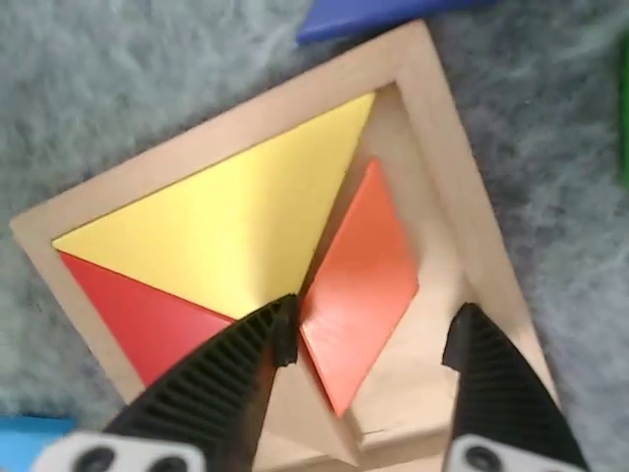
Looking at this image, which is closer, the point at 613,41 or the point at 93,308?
the point at 613,41

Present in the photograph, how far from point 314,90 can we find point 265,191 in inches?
1.14

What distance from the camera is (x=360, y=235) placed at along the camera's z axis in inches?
4.79

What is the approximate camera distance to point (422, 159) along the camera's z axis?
11.3 cm

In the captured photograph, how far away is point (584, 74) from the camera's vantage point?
3.98 inches

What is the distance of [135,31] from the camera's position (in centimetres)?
12.0

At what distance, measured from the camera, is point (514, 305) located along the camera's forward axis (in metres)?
0.120

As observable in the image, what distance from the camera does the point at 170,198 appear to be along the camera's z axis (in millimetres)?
124

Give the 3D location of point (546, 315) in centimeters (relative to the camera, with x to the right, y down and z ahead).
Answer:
(6.6, 2.3, 12.4)

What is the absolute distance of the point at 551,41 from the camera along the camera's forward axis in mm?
100

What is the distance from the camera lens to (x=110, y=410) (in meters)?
0.169

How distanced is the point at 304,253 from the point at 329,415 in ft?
0.191

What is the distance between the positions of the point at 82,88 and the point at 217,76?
0.134 feet

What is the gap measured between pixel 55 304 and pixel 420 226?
0.124m

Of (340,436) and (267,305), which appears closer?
(267,305)

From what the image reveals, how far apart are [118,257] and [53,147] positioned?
3.8 cm

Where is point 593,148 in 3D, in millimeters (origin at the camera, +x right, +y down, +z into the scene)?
(67, -19, 106)

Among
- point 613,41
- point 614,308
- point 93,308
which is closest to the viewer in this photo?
point 613,41

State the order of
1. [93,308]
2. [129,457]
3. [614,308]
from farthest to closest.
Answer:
1. [93,308]
2. [614,308]
3. [129,457]

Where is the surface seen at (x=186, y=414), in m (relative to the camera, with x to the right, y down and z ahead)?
(-0.023, 0.034, 0.084)

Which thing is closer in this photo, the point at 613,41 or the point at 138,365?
the point at 613,41

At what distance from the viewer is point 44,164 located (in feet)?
0.450
